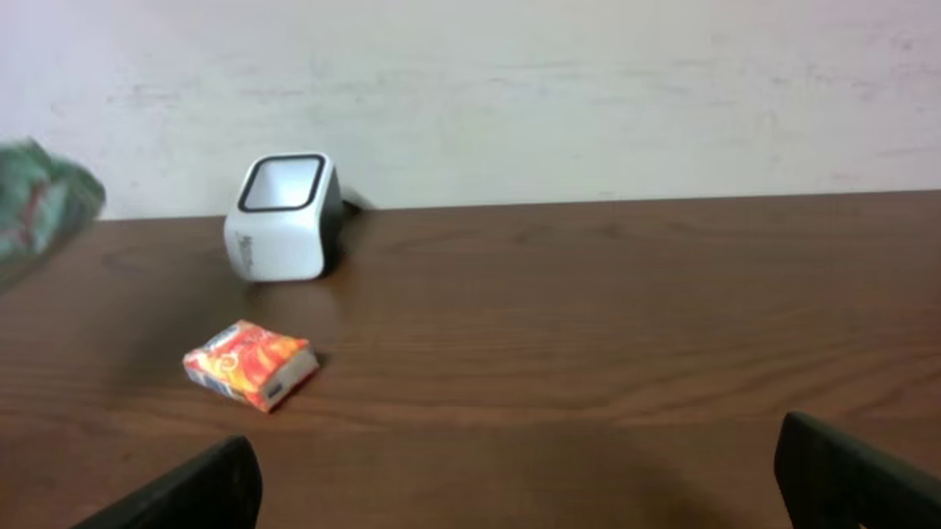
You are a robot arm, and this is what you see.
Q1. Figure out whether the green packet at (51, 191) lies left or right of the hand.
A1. Left

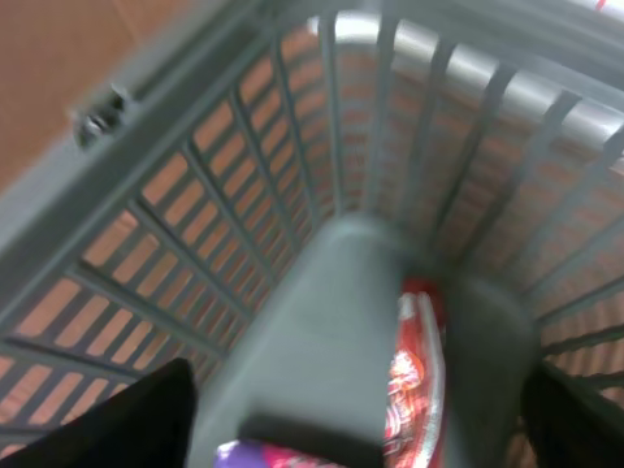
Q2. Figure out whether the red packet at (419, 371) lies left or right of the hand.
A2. Right

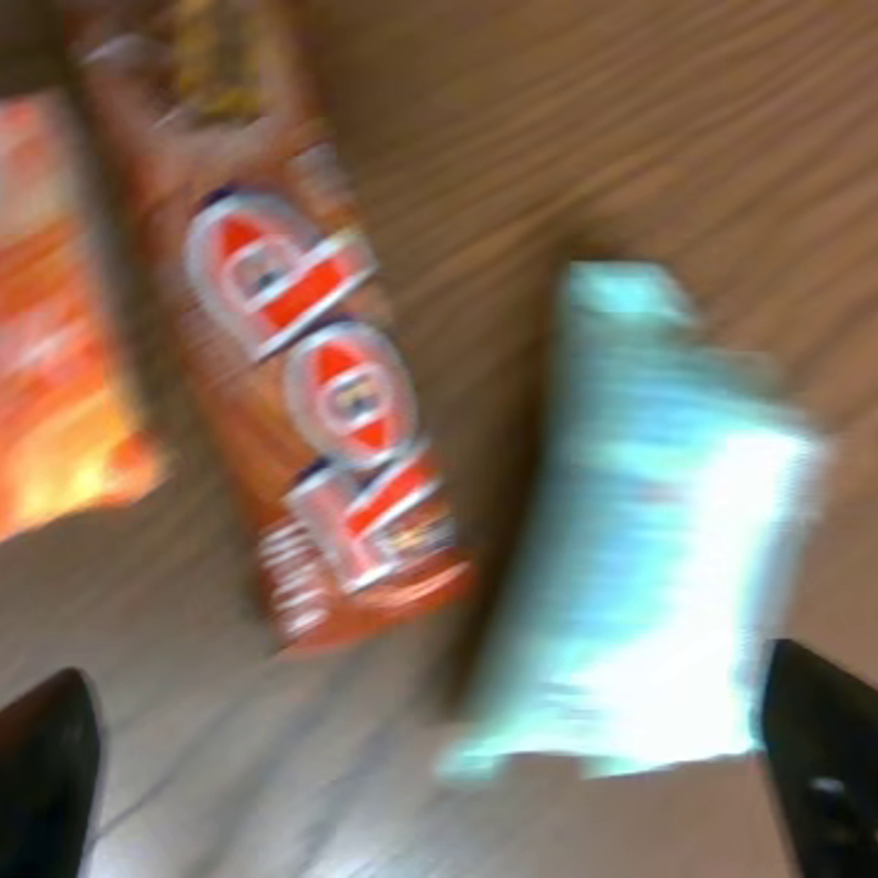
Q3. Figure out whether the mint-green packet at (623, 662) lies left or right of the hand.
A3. Right

